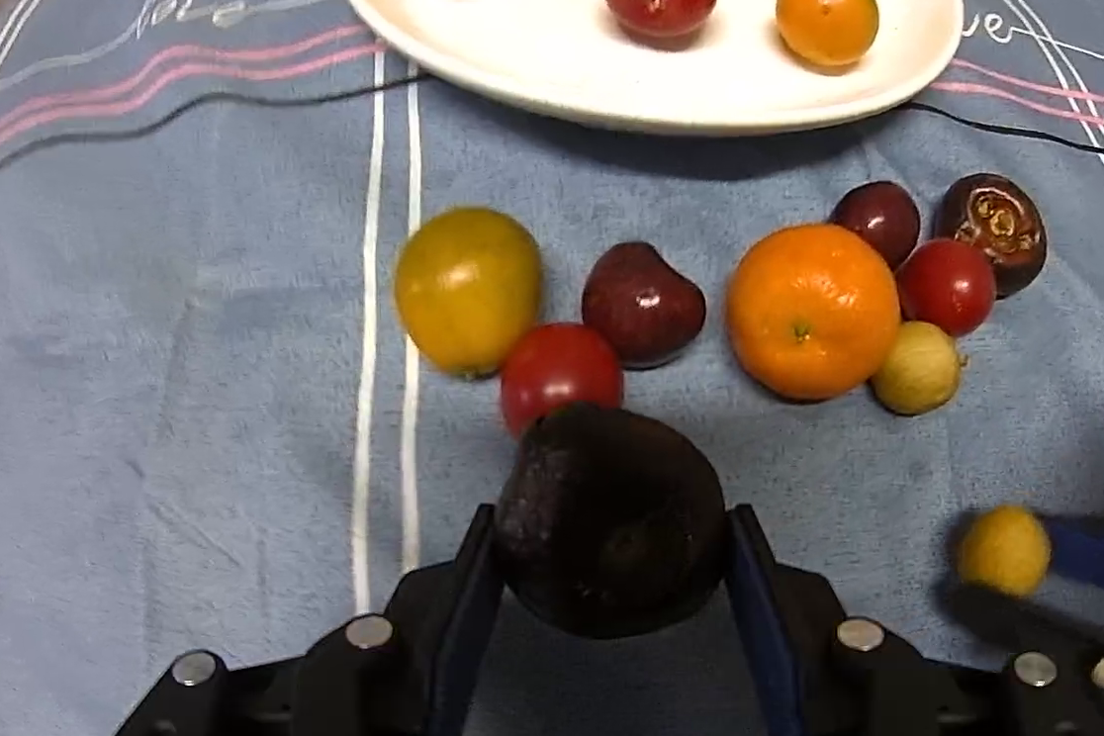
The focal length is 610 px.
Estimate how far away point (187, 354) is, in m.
0.153
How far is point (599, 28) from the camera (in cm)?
19.6
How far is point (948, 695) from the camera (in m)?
0.066
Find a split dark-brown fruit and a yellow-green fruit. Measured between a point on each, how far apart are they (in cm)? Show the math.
Split dark-brown fruit: at (994, 232), depth ≈ 16.5 cm
Yellow-green fruit: at (467, 290), depth ≈ 13.6 cm
Gap across the image ≈ 15.9 cm
Depth gap = 16.5 − 13.6 = 2.9 cm
Straight-line distance = √(gap across the image² + depth gap²) = √(15.9² + 2.9²) = 16.2 cm
